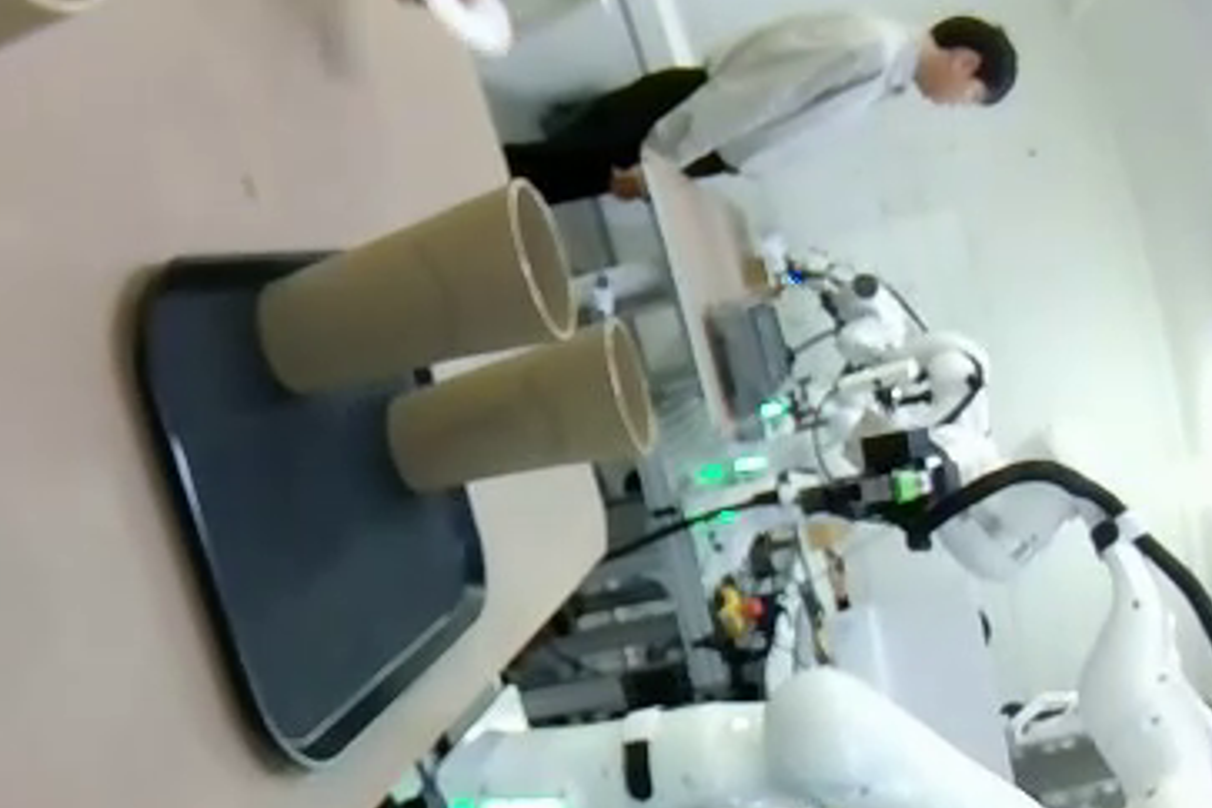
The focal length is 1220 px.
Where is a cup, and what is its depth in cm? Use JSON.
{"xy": [472, 282], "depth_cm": 59.3}
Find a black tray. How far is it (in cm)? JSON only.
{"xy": [338, 575], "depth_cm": 68.1}
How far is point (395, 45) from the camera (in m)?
0.970
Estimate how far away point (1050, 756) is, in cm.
515.8
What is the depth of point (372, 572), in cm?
72.2
